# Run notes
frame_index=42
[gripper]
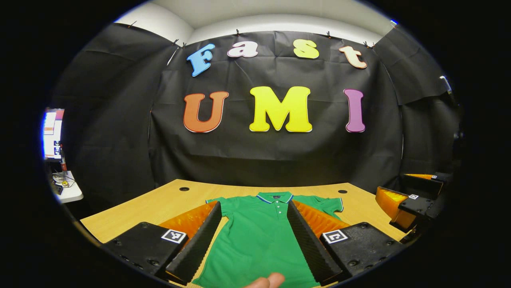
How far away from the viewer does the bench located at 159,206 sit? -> Roughly 35 centimetres from the viewpoint.
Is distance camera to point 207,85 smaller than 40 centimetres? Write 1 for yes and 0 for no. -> 0
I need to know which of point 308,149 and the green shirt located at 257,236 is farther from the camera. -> Point 308,149 is further.
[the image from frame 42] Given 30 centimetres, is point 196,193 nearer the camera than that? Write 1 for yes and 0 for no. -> 0
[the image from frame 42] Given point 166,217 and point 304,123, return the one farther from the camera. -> Probably point 304,123.
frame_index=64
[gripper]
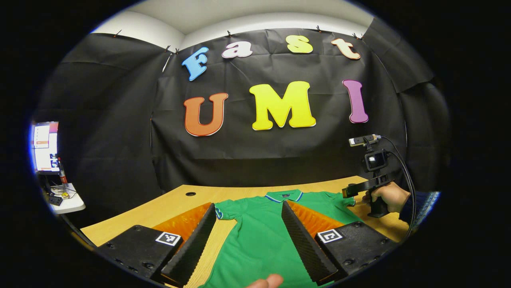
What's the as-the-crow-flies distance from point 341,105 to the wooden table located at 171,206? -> Roughly 100 centimetres.
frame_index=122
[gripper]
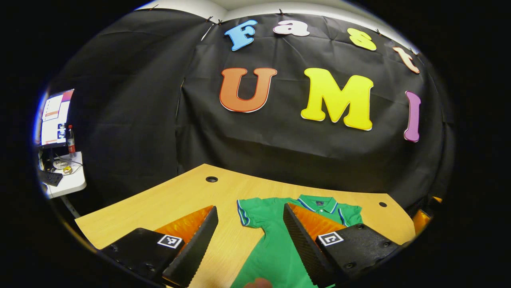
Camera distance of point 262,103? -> Point 262,103 sits about 58 centimetres away.
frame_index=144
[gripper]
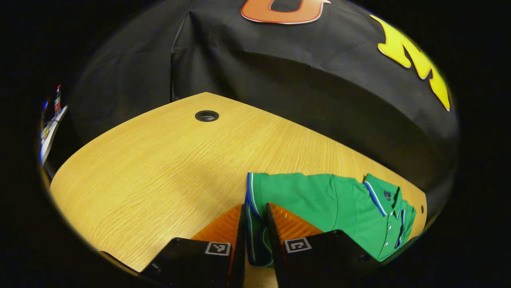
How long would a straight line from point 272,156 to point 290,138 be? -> ~7 centimetres
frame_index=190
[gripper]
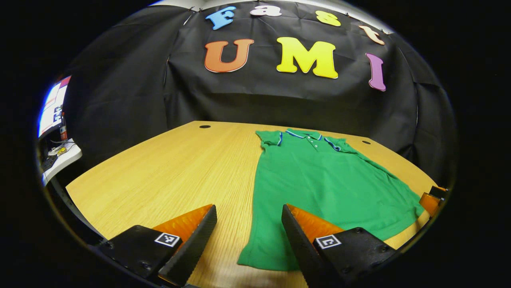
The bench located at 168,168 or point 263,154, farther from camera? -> Point 263,154, it's more distant.
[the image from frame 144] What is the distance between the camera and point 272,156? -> Its depth is about 20 centimetres.
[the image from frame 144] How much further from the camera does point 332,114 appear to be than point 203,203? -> 18 centimetres, approximately.
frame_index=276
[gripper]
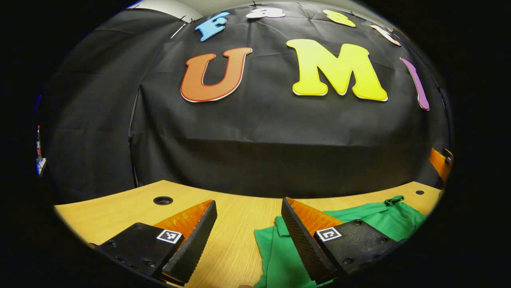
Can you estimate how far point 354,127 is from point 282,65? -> I get 34 centimetres.
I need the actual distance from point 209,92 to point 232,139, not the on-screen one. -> About 21 centimetres.
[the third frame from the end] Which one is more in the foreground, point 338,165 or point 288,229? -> It looks like point 288,229 is nearer.
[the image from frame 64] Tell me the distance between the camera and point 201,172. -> It's 71 centimetres away.
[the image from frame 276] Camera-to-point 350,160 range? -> 33 centimetres from the camera.
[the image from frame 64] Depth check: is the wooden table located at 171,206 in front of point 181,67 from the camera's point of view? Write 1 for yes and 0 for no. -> 1
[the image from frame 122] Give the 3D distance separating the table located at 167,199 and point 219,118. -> About 49 centimetres apart.
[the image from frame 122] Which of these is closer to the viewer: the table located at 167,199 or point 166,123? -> The table located at 167,199, by the look of it.
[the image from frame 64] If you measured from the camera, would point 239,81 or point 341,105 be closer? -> Point 341,105 is the nearer one.
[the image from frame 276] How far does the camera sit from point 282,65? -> Maybe 36 centimetres.
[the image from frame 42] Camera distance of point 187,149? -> 70 centimetres or so.
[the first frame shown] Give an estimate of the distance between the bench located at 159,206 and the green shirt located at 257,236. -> Just about 39 centimetres.
